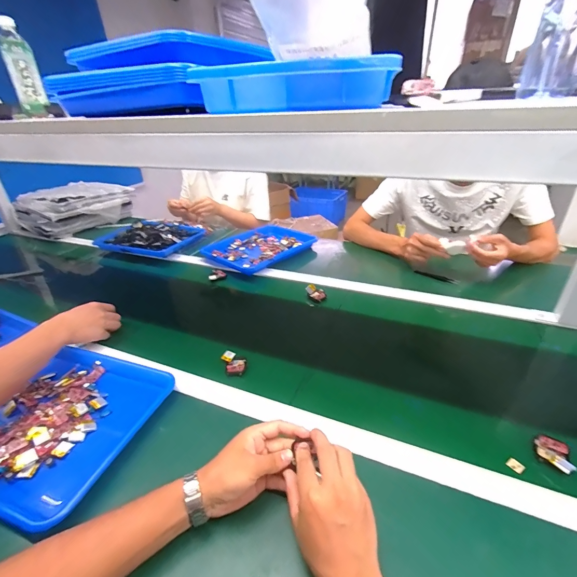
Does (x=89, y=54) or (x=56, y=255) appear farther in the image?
(x=56, y=255)

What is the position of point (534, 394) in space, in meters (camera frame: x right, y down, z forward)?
(0.563, 0.242, 0.731)

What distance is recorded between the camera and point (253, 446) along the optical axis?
0.387 meters

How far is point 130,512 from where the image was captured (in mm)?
333

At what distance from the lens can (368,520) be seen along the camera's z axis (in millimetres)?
314

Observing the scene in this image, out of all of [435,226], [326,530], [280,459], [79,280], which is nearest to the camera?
[326,530]

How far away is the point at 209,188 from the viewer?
51.64 inches

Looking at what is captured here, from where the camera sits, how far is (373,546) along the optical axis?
1.003 feet

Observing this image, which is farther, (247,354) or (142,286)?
(142,286)

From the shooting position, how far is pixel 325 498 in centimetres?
30.1

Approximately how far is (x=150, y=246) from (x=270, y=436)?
82.8 cm

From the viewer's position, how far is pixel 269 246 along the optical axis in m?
1.020

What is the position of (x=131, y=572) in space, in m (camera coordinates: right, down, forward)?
(-0.162, 0.292, 0.329)

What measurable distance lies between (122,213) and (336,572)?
145.3 cm

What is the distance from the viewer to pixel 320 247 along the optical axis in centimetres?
106.3

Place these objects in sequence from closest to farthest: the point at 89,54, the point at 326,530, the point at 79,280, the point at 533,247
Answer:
the point at 326,530 → the point at 89,54 → the point at 533,247 → the point at 79,280

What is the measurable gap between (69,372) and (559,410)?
3.246 ft

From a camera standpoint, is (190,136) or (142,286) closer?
(190,136)

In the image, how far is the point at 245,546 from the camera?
0.360 metres

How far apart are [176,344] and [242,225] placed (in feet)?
2.286

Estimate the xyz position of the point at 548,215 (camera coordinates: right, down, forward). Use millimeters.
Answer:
(728, -204, 894)

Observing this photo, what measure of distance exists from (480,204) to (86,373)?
1091 mm

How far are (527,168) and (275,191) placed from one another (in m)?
2.509
